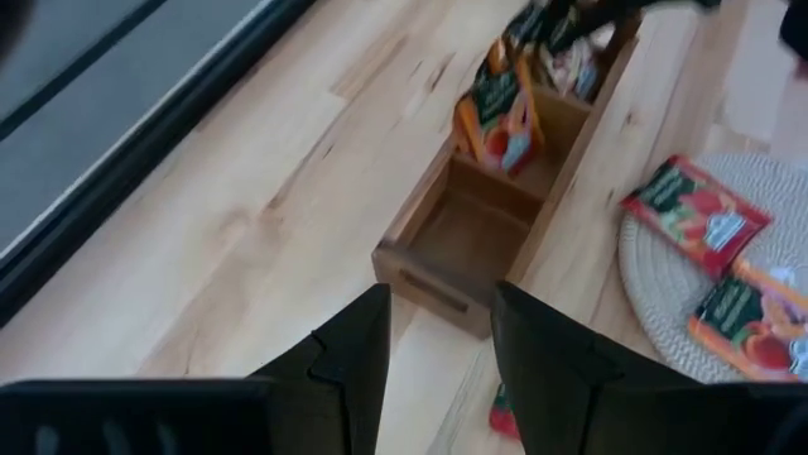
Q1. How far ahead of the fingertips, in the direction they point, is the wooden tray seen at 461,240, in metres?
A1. 0.160 m

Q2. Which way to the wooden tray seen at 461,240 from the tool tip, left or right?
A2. right

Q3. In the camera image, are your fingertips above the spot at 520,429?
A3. yes

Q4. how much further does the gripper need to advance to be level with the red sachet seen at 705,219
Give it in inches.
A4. 6.2 in

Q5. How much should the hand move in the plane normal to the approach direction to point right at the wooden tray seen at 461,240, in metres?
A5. right 0.026 m, down 0.043 m

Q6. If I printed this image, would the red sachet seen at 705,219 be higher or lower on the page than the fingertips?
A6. higher

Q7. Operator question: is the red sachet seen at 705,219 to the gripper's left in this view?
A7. no

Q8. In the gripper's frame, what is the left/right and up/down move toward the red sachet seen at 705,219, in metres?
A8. right 0.186 m, down 0.027 m

